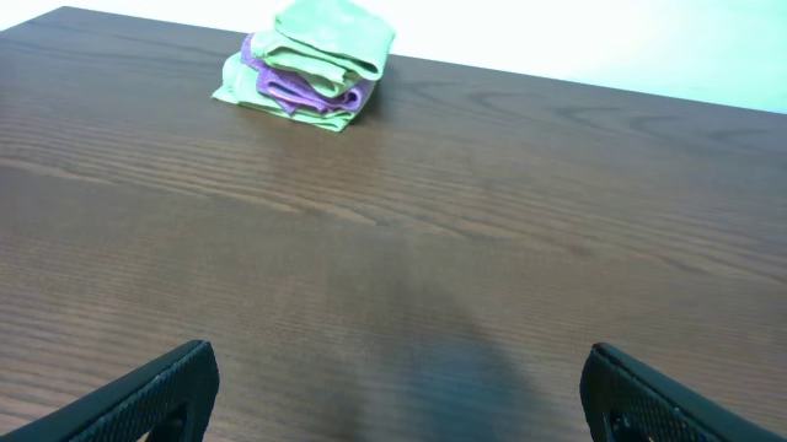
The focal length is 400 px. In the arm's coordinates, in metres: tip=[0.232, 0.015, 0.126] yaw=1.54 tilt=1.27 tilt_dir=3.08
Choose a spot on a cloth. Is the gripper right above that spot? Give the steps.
Cloth: pixel (283, 85)
Where the gripper would land: below the picture
Gap right in the picture ≈ -0.101 m
Gap up in the picture ≈ 0.322 m
Picture right, in the arm's axes = (cos(yaw), sin(yaw)) = (cos(1.54), sin(1.54)) = (0.031, 1.000)
Picture up, in the arm's axes = (-sin(yaw), cos(yaw)) = (-1.000, 0.031)
Move = gap right × picture right + gap up × picture up = -0.101 × (0.031, 1.000) + 0.322 × (-1.000, 0.031) = (-0.325, -0.091) m
Goal = tip + move = (0.232, 0.015) + (-0.325, -0.091) = (-0.093, -0.076) m
Distance to move = √((-0.325)² + (-0.091)²) = 0.337 m
Lined up (within 0.02 m)? 0.337 ≥ 0.02, so no
